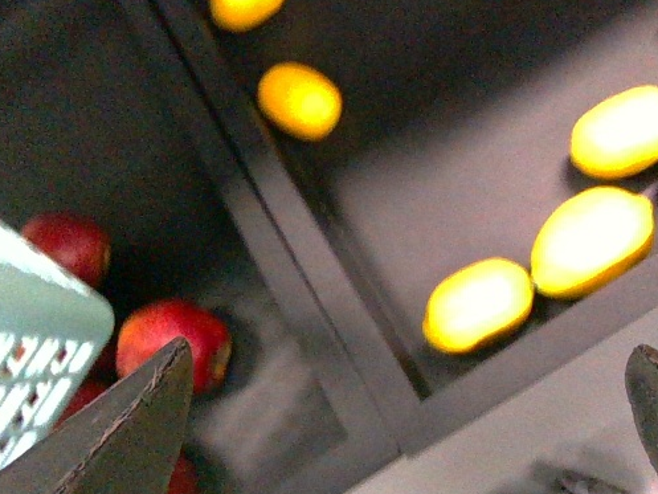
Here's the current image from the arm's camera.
How far does the camera sit from the basket at (8, 329), in m?
Answer: The camera is 0.234 metres from the basket at (8, 329).
Distance from the end of the fingers to the dark tray at (471, 156), please. (in m)
Answer: Around 0.357 metres to the dark tray at (471, 156).
Tell me which way, left or right, the TCP should go for the basket at (8, 329).
Answer: Should be left.
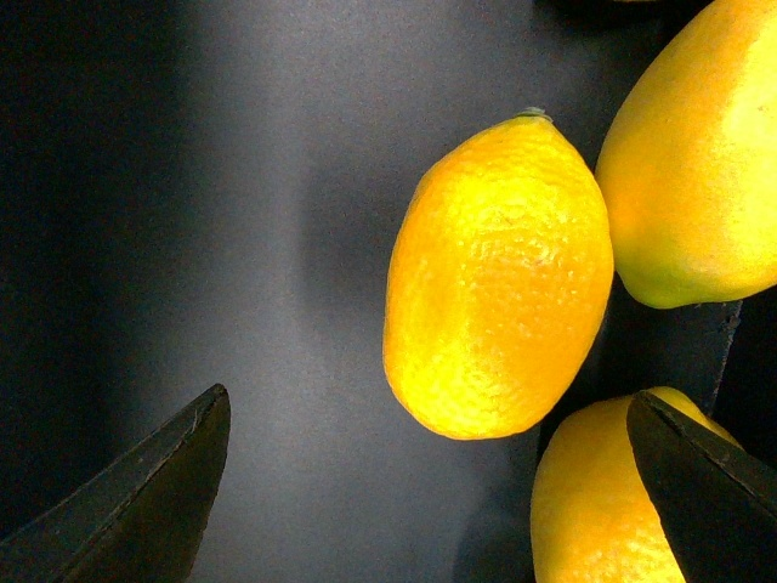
How far does the camera sit from the lemon at (499, 279), in m?
Answer: The camera is 0.101 metres from the lemon at (499, 279).
Distance from the end of the fingers to the mango at (692, 158), please. (in m)
Answer: Around 0.076 metres to the mango at (692, 158).
Tell me which way, left or right, the TCP should go for the lemon at (499, 279).
Answer: Should be right.
